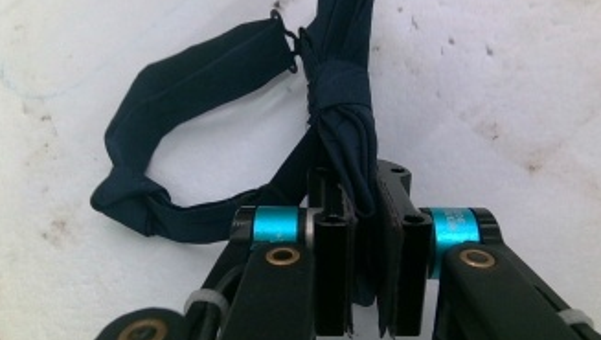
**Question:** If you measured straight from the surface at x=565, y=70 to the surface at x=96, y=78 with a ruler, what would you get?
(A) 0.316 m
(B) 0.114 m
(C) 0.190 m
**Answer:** (C) 0.190 m

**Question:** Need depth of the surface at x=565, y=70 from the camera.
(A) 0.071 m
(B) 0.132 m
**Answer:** (B) 0.132 m

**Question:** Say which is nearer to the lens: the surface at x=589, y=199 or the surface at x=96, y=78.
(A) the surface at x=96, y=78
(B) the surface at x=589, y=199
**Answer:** (B) the surface at x=589, y=199

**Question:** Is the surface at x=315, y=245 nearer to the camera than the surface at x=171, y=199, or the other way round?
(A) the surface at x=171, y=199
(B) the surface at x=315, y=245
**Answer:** (B) the surface at x=315, y=245

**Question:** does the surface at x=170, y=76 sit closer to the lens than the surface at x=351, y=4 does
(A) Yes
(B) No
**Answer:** (B) No

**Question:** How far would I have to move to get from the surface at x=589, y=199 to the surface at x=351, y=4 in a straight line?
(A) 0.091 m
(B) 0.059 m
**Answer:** (A) 0.091 m

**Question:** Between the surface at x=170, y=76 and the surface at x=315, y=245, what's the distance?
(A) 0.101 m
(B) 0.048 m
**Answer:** (A) 0.101 m

